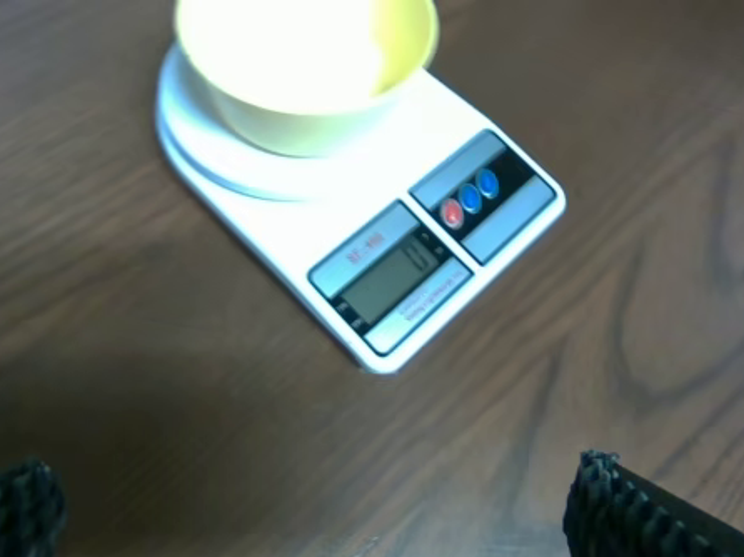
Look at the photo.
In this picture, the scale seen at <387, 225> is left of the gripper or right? right
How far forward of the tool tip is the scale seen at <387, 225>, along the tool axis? 0.193 meters
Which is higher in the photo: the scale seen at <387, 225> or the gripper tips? the scale seen at <387, 225>
